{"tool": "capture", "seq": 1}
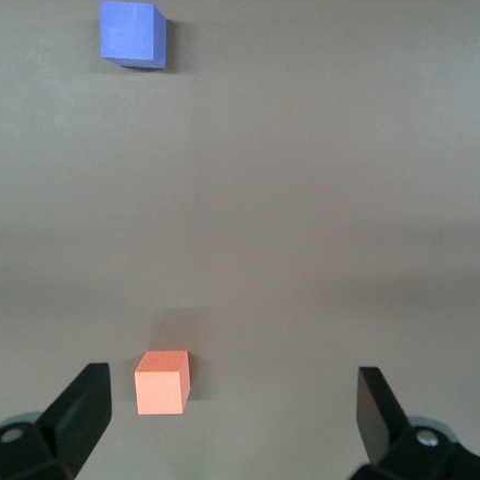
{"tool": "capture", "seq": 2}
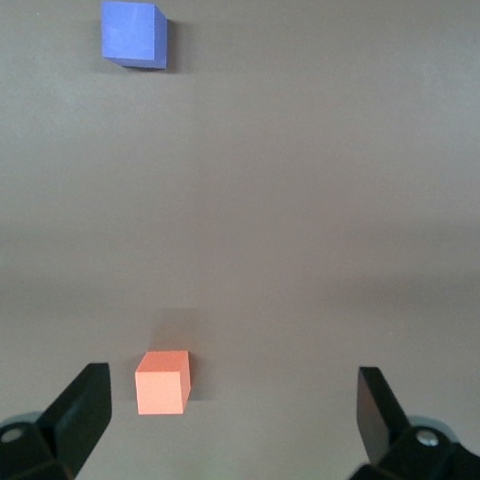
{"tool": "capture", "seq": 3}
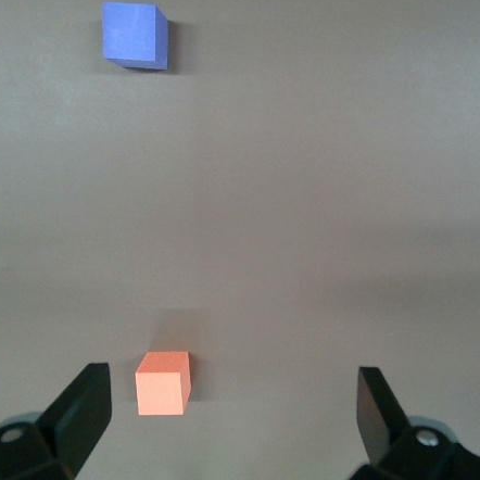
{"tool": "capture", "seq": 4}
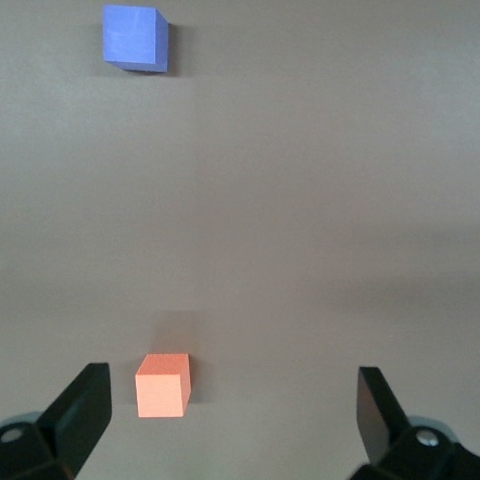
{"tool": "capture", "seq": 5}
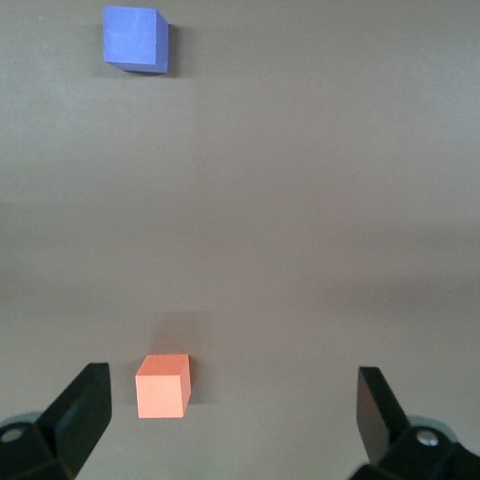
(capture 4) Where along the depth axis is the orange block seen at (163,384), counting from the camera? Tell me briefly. Roughly 55.3 centimeters from the viewpoint.
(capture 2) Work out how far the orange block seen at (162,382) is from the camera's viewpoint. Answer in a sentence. The camera is 55.3 centimeters from the orange block seen at (162,382).
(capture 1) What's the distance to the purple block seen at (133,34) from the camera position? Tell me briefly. Somewhere near 46.8 centimeters.
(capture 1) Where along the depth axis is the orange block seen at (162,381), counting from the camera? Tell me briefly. 55.3 centimeters, roughly.
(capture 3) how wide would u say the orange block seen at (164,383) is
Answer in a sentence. I'd estimate 7.9 centimeters.
